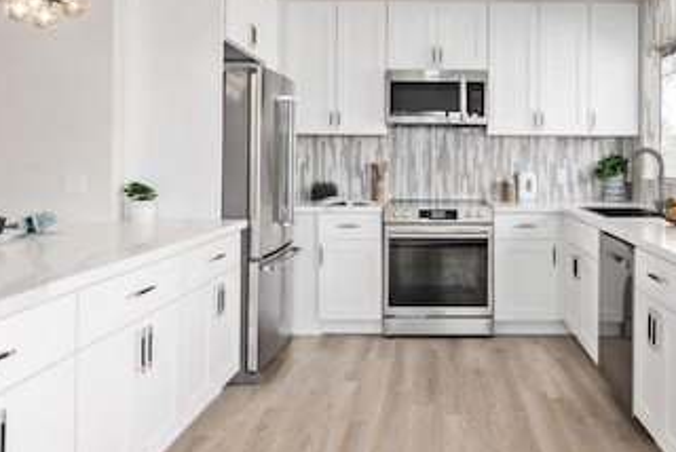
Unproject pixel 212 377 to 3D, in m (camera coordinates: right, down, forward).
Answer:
(-0.57, 0.70, 3.42)

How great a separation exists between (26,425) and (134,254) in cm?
70

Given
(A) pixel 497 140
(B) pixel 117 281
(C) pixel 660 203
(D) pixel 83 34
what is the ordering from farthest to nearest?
(A) pixel 497 140 > (C) pixel 660 203 > (D) pixel 83 34 > (B) pixel 117 281

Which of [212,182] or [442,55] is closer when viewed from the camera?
[212,182]

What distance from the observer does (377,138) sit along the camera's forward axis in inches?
204

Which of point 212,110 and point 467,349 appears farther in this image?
point 467,349

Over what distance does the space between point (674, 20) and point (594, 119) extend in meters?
1.00

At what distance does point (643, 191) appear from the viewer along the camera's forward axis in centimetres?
460

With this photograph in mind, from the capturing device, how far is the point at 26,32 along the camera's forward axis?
349 centimetres

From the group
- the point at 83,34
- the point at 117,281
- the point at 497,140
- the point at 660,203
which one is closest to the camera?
the point at 117,281

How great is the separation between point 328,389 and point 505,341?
1.42 m

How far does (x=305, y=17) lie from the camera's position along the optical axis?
15.9 feet

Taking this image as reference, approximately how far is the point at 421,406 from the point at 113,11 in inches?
98.8

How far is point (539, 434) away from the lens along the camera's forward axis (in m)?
3.06

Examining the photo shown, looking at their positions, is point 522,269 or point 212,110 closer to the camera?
point 212,110

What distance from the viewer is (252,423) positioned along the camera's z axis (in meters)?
3.33

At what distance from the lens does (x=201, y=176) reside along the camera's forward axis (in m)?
3.67

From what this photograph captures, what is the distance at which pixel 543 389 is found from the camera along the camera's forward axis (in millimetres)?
3603

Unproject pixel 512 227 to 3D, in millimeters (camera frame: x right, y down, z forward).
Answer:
(1218, 7, 4547)

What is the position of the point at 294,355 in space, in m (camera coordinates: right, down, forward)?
(-0.24, 0.79, 4.37)

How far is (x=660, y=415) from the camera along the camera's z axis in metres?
2.68

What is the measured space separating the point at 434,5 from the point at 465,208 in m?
1.51

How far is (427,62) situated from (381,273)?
156 centimetres
